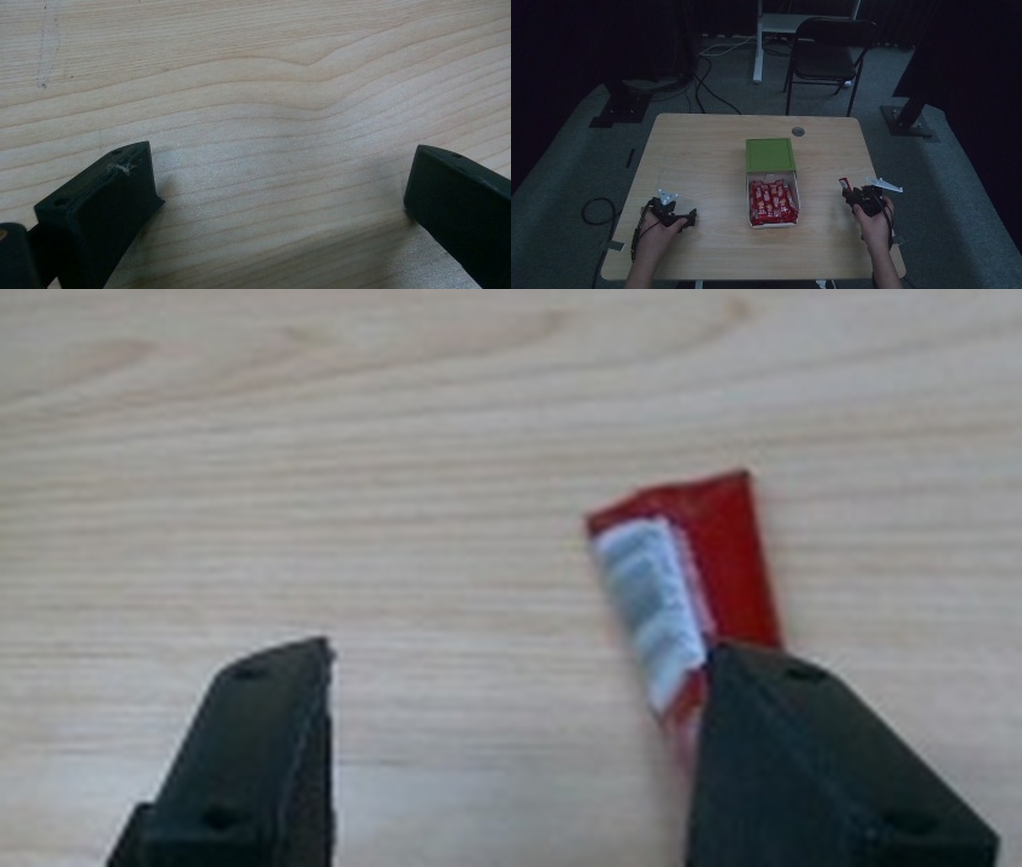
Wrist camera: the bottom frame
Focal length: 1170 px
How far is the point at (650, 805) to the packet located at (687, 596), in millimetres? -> 29
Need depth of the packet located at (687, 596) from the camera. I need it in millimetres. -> 166
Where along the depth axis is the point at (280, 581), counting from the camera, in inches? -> 7.6
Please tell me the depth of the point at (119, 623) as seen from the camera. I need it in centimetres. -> 19.3
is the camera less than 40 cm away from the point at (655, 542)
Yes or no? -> yes
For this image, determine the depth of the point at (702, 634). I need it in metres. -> 0.162
